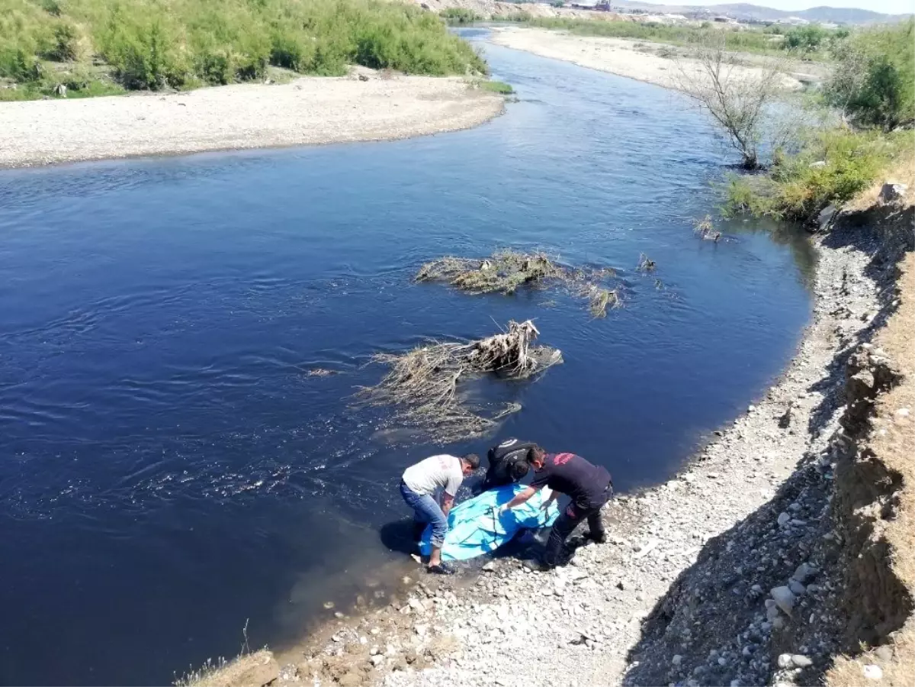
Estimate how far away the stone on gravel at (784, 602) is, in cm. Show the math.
Opposite edges: (771, 588), (791, 616)
Actual span ≈ 32.9 cm
Apparent span = √((791 - 771)² + (616 - 588)²) = 34 px
Focal length ≈ 670 px
Depth = focal length · actual span / apparent span = 670 · 32.9 / 34 = 648.3 cm
